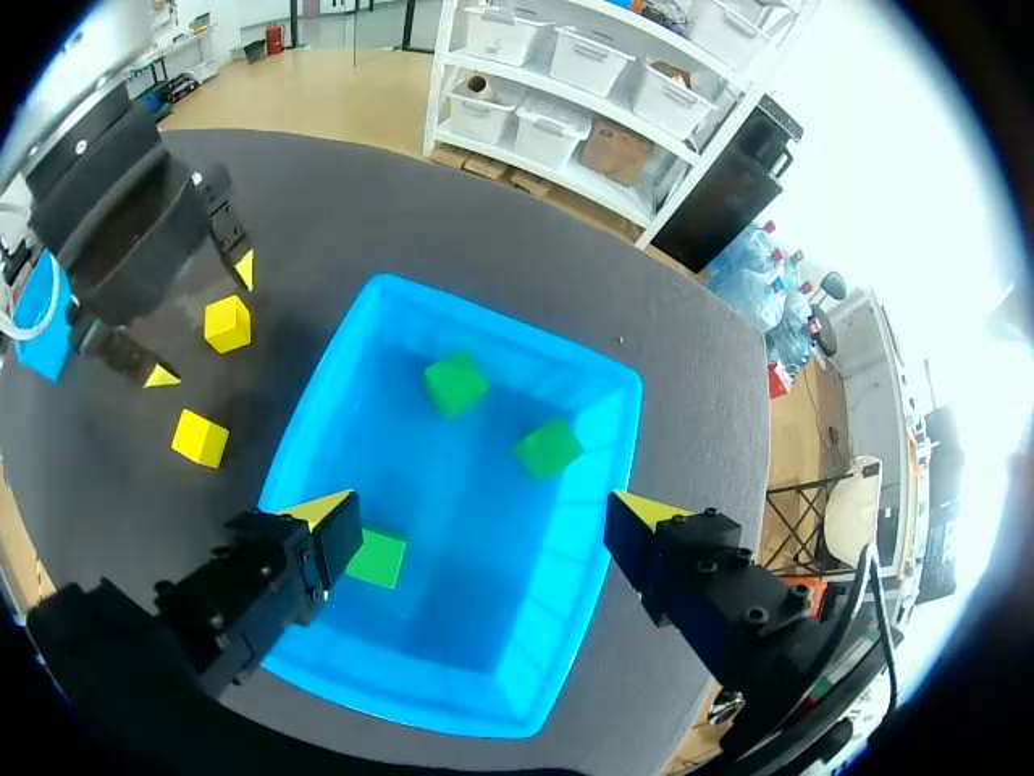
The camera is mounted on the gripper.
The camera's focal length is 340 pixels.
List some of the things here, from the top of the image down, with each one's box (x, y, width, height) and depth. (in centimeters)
- white plastic bin: [449, 79, 76, 65]; 112.1 cm
- white plastic bin: [514, 95, 77, 73]; 108.4 cm
- cardboard box: [582, 116, 72, 70]; 116.8 cm
- white storage shelf: [435, 121, 219, 107]; 129.2 cm
- cardboard box: [430, 144, 40, 26]; 132.4 cm
- cardboard box: [462, 154, 47, 27]; 132.4 cm
- cardboard box: [509, 170, 44, 29]; 133.6 cm
- plastic water bottle: [712, 268, 73, 65]; 100.5 cm
- blue plastic tray: [260, 275, 381, 464]; 18.0 cm
- yellow cube: [204, 294, 46, 60]; 19.0 cm
- green cube: [425, 352, 65, 67]; 20.5 cm
- green cube: [515, 417, 68, 62]; 20.1 cm
- green cube: [346, 527, 61, 61]; 15.8 cm

